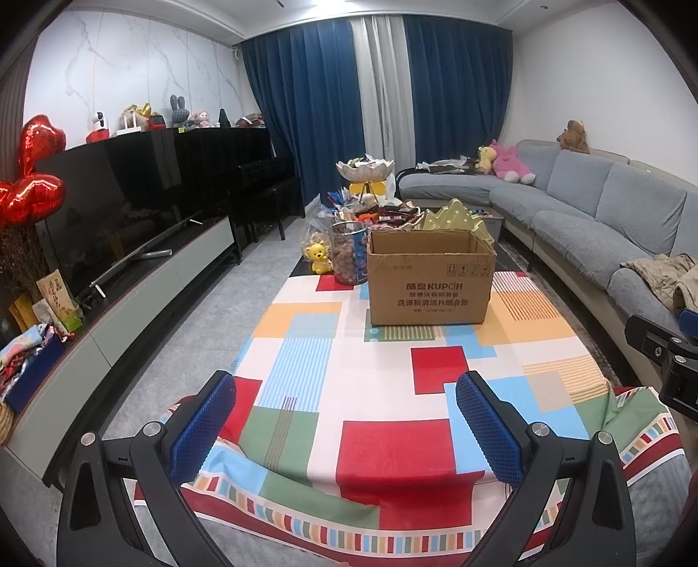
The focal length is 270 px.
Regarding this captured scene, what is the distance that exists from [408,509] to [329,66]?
3.241m

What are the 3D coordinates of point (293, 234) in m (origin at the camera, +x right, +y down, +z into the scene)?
(-0.493, -0.584, 2.431)

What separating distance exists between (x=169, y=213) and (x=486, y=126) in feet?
10.228

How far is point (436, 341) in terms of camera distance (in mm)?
475

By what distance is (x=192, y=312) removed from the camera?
4.720 feet

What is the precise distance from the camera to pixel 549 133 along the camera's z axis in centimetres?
173.0

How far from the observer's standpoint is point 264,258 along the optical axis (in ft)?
6.630

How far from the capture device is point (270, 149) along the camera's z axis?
8.792ft

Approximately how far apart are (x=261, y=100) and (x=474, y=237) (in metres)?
3.008

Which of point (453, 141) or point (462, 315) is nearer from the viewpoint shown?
point (462, 315)

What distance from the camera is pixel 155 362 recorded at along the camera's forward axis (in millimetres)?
1078

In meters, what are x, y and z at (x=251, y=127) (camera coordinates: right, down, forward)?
(-0.999, -1.793, 2.295)

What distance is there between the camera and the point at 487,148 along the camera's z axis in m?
2.195

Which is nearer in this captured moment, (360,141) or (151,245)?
(151,245)

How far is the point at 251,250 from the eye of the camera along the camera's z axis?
221.6 cm

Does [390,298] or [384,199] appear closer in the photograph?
[390,298]

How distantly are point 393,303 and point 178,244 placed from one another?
145.1cm

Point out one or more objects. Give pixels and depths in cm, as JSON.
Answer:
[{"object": "patchwork cloth", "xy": [392, 370], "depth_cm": 42.9}, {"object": "cardboard box", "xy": [431, 279], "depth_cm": 45.7}]
